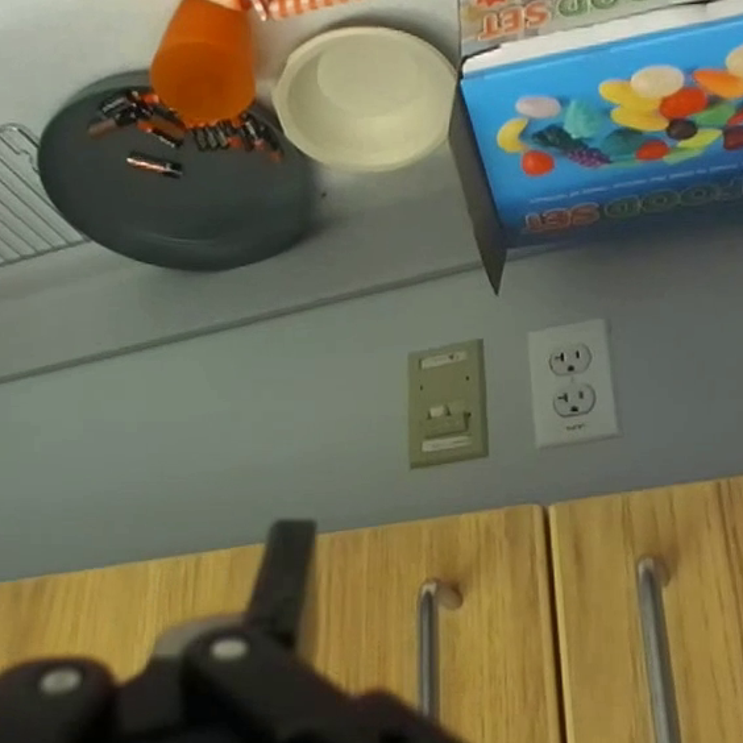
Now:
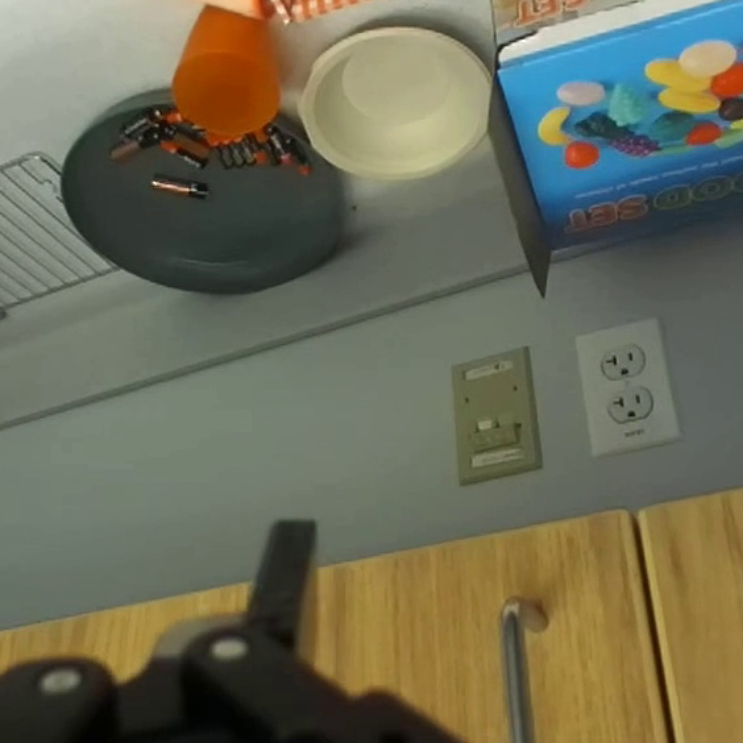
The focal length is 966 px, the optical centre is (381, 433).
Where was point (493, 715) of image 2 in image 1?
[407, 683]
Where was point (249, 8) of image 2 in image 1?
[228, 0]
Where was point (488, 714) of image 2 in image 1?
[403, 682]
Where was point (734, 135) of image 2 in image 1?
[680, 153]
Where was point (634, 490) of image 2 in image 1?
[572, 481]
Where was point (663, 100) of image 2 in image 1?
[615, 117]
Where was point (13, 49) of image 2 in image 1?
out of view
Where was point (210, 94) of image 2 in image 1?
[187, 80]
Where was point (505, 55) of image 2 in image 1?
[467, 67]
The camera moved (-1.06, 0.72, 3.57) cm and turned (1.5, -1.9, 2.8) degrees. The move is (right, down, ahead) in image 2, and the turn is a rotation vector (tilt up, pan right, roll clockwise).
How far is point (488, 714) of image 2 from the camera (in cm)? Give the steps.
Match in image 1: (403, 682)
Lens distortion: small
With the camera's turn undone = (403, 682) rotated by (-1.5, 1.9, -2.8) degrees = (448, 707)
Shift in x = 448 − 488 = -40 px
Pixels from centre = 448 − 381 = 67 px
Depth = (focal length × move right − pixels from centre × move ahead) / shift = (966 × (-1.06) − 67 × 3.57) / (-40) = (-1023.96 − 239.19) / (-40) = -1263.15 / (-40) = 31.6 cm
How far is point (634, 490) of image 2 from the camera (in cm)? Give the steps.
Match in image 1: (572, 481)
Lens distortion: small
With the camera's turn undone = (572, 481) rotated by (-1.5, 1.9, -2.8) degrees = (609, 497)
Shift in x = 609 − 634 = -25 px
Pixels from centre = 609 − 381 = 228 px
Depth = (focal length × move right − pixels from centre × move ahead) / shift = (966 × (-1.06) − 228 × 3.57) / (-25) = (-1023.96 − 813.96) / (-25) = -1837.92 / (-25) = 73.5 cm
